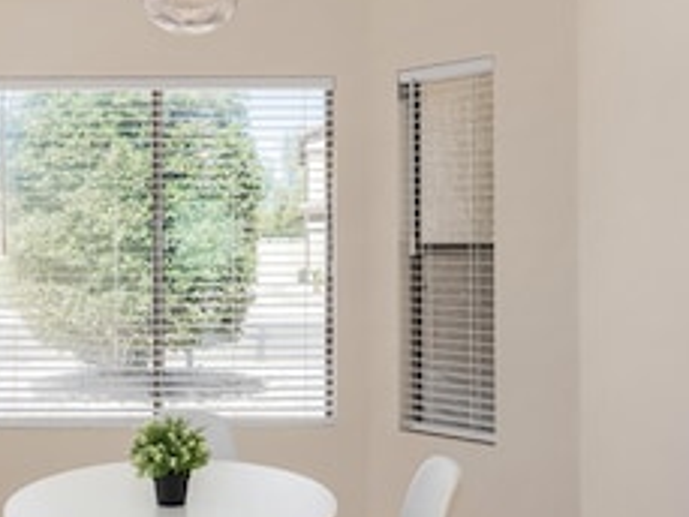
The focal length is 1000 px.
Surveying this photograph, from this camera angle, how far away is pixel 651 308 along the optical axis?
3.21m

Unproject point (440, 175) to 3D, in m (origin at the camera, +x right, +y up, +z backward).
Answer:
(0.38, 0.34, -4.13)

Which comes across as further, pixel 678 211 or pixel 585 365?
pixel 585 365

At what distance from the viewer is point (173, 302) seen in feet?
13.8

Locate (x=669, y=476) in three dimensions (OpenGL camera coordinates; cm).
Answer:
(94, -64, -309)

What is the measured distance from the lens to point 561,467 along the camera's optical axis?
149 inches

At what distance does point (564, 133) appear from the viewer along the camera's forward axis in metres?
3.75

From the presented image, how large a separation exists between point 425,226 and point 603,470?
1.19 meters

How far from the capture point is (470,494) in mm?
3997

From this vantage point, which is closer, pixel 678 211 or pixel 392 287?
pixel 678 211

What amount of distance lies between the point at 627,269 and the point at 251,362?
1.64 metres

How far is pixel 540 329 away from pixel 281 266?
1.11 m

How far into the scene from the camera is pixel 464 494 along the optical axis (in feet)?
13.2

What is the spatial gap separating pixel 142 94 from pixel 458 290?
1.55 meters

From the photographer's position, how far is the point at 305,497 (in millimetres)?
2630

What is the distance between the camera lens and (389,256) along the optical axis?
13.8 feet

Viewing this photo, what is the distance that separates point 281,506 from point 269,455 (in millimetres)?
1728

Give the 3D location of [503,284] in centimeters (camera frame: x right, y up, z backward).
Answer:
(59, -10, -391)

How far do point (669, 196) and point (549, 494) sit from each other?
1280 mm

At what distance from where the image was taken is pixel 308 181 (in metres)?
4.28
